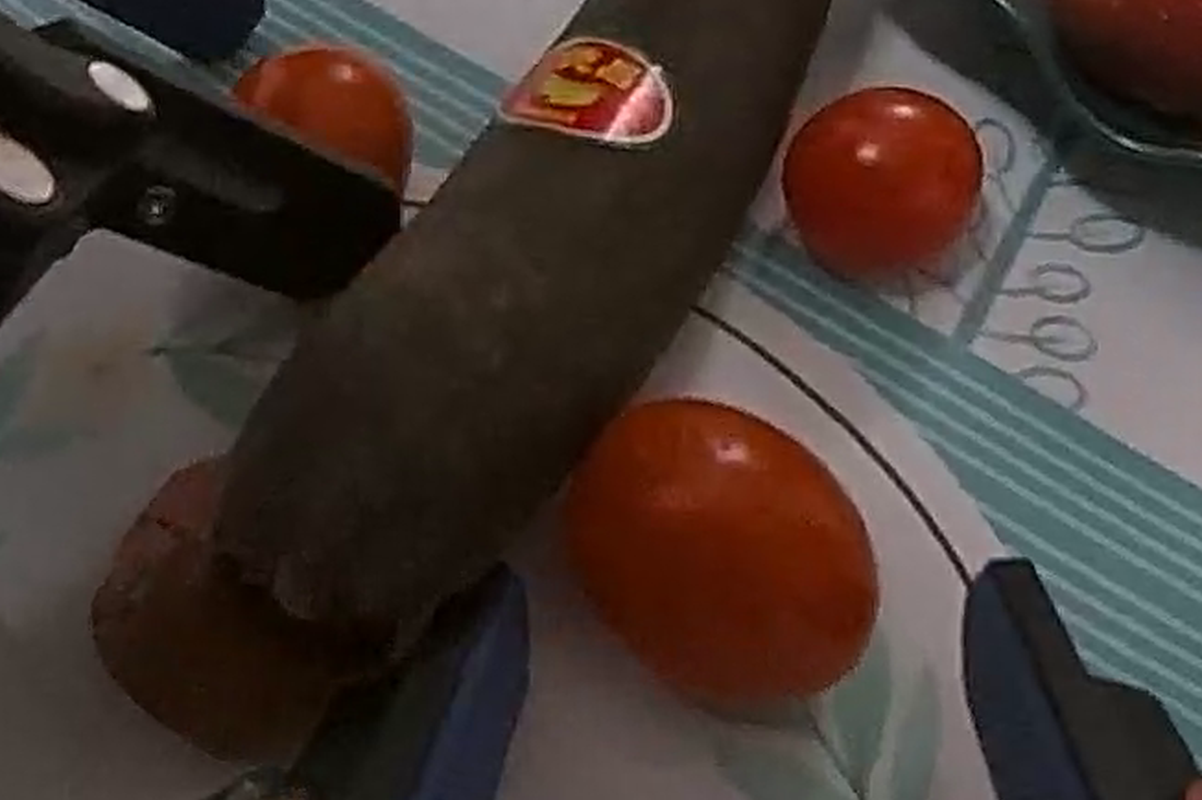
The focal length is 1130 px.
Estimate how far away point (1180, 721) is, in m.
0.135
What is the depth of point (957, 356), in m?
0.161
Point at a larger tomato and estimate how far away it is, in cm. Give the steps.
Pixel: (718, 550)
Endpoints: (598, 436), (847, 674)
Span in pixels = √((847 - 598)² + (674 - 436)²) = 344 px
Real span ≈ 3.6 cm
Distance = focal length · real span / span in pixels = 1130 · 3.6 / 344 = 11.8 cm
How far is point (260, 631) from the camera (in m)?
0.097
